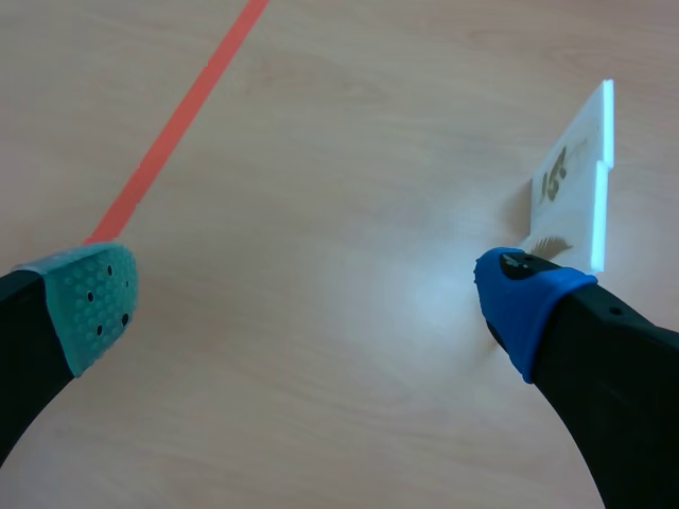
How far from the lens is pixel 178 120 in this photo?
0.366 meters

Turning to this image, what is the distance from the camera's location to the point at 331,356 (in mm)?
283

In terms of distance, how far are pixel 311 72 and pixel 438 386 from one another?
0.298 meters

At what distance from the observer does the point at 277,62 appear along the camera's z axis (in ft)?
1.295

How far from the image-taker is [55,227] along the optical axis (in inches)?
12.72

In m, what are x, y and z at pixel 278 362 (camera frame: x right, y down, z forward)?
(-0.046, 0.075, 0.282)

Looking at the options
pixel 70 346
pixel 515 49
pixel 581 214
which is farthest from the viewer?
pixel 515 49

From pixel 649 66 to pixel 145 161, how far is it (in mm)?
474

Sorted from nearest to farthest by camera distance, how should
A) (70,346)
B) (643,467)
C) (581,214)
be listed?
(643,467) < (70,346) < (581,214)

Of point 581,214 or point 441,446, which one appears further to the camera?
point 441,446

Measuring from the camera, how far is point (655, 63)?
0.395 metres

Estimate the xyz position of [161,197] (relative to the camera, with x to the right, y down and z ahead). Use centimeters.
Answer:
(-14.9, -4.4, 33.4)

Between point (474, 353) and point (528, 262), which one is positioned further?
point (474, 353)

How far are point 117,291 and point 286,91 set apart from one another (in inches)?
12.60

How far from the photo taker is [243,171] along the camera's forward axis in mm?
344

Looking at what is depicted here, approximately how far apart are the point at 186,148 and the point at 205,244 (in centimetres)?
9.5

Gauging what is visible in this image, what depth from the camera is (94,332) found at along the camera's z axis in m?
0.095

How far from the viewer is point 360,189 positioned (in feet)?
1.107

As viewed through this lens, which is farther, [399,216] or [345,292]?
[399,216]

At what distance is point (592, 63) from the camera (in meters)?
0.395

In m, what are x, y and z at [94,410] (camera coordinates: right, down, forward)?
(-0.164, 0.104, 0.268)

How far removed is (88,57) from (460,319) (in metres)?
0.422

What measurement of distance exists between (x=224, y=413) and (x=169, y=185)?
7.36 inches
